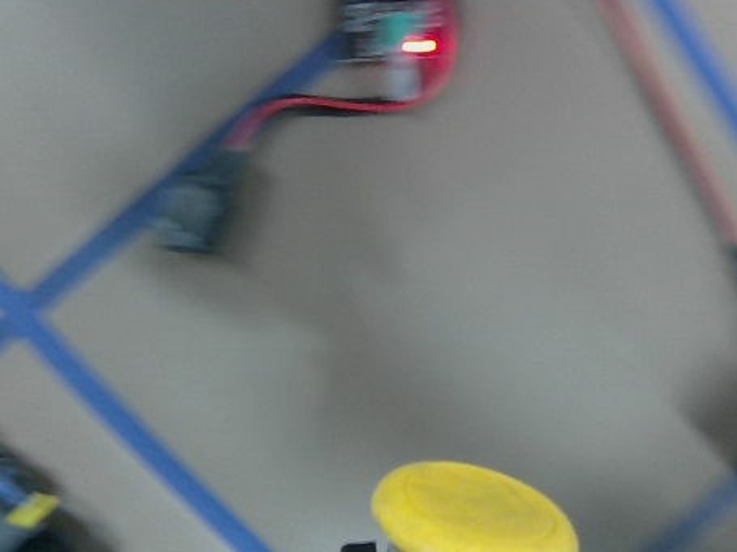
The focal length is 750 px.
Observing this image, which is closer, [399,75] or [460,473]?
[460,473]

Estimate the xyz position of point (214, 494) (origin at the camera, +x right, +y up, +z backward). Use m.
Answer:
(-0.058, -0.083, -0.283)

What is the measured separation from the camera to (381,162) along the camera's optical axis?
0.913ft

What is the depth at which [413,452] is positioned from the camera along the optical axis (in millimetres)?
291

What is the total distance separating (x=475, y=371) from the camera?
29.1cm

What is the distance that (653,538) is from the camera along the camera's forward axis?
306 millimetres

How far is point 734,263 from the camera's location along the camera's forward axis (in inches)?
11.75

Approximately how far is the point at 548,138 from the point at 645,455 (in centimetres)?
13.6

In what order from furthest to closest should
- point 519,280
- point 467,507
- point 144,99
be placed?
point 519,280
point 144,99
point 467,507

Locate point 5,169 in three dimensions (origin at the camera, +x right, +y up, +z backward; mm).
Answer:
(-123, 36, -261)

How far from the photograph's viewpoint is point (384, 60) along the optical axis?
0.899ft

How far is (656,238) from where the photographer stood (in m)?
0.294

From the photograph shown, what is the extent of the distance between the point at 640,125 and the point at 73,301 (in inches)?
8.69

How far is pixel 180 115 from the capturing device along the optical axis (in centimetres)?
26.7

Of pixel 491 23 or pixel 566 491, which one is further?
pixel 566 491

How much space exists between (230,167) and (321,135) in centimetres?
3.4

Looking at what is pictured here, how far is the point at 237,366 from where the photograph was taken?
10.99 inches

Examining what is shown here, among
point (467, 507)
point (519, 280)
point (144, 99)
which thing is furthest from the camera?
point (519, 280)

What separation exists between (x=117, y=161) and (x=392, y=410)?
135mm

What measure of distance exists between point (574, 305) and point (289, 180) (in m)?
0.121

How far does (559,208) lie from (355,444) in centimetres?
12.1

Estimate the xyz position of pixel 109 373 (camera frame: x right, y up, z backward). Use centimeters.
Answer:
(-9.3, -3.5, -27.3)

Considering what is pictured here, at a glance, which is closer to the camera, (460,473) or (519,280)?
(460,473)
